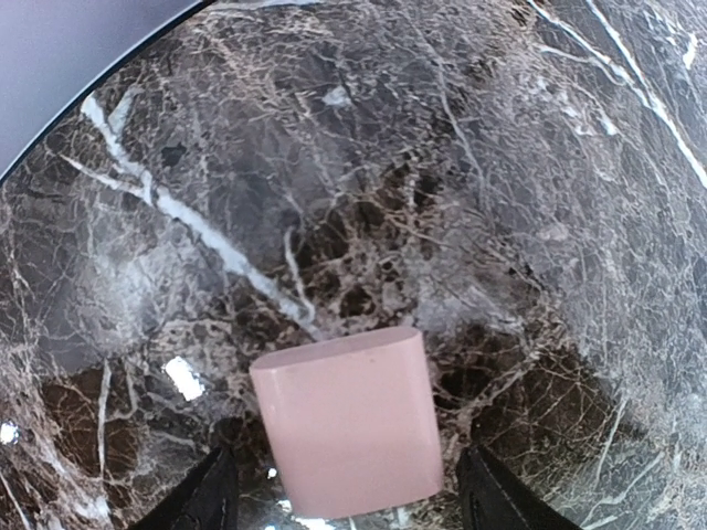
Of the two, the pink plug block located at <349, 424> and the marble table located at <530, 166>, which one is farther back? The marble table.
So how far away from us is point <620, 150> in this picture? ~0.116 m.
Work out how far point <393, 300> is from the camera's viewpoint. ~0.109 m.
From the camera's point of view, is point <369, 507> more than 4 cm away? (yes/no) Yes.
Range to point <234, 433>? ~0.105 m.
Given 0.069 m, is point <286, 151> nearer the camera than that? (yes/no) No.
